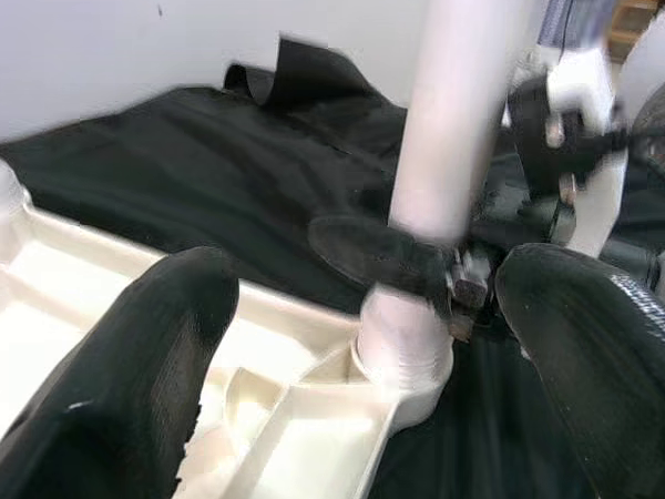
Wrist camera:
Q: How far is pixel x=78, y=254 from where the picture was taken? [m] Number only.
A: 0.34
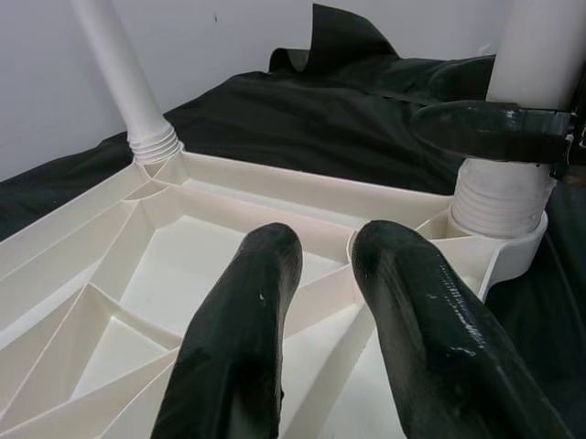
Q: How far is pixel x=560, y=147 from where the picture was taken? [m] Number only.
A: 0.17
